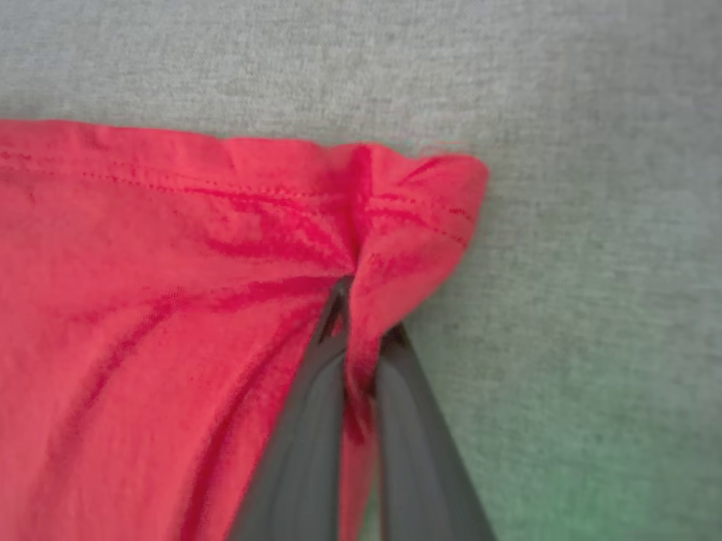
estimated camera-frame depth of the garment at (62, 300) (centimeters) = 11.0
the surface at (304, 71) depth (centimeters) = 10.2
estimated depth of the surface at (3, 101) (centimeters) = 12.2
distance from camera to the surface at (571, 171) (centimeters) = 8.8
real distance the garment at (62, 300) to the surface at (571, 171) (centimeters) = 14.9
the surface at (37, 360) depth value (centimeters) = 11.1
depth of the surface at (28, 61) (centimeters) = 12.1
